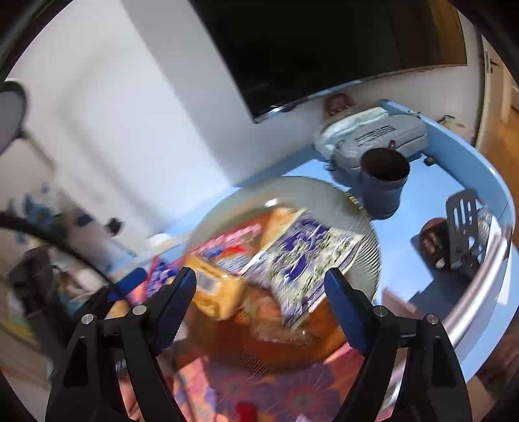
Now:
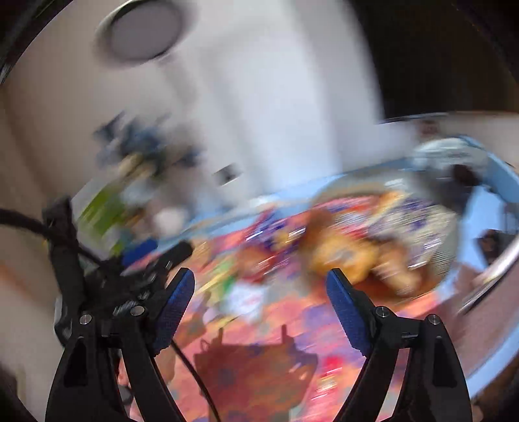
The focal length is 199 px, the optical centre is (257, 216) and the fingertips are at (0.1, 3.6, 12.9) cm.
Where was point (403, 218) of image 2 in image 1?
[284, 260]
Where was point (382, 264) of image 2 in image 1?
[262, 323]
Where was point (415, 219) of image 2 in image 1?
[300, 258]
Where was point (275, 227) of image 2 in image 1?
[166, 275]
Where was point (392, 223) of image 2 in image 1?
[269, 269]
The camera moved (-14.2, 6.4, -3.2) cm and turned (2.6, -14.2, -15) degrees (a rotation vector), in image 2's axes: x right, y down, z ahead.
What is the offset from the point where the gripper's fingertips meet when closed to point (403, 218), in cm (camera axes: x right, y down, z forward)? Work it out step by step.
Match in image 1: (284, 260)
Lens distortion: too large to triangulate
Estimated depth ≈ 22.6 cm
Right of the camera ≈ 20.6 cm
Down from the camera ≈ 0.3 cm
Offset = (right, down, depth) − fingertips = (20.6, 0.3, 22.6) − (0.1, 3.6, 12.9) = (20.5, -3.3, 9.7) cm
Between the fingers? no
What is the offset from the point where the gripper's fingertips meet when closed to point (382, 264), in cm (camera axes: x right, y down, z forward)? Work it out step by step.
Match in image 1: (262, 323)
Lens distortion: too large to triangulate
Estimated depth ≈ 21.5 cm
Right of the camera ≈ 16.1 cm
Down from the camera ≈ 6.2 cm
Offset = (right, down, depth) − fingertips = (16.1, 6.2, 21.5) − (0.1, 3.6, 12.9) = (16.0, 2.6, 8.6) cm
Between the fingers? no
